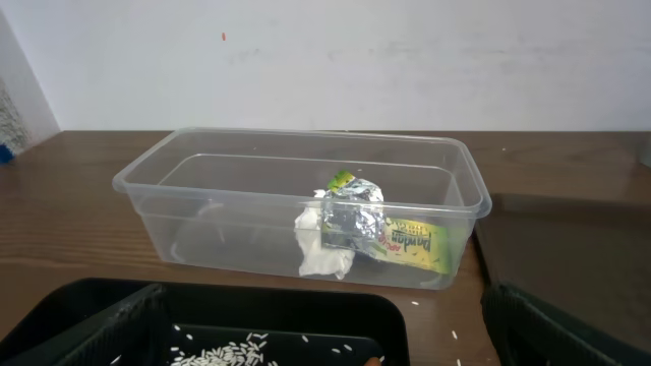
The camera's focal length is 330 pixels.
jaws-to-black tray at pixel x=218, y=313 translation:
left 8.9 cm; down 14.2 cm; forward 12.4 cm
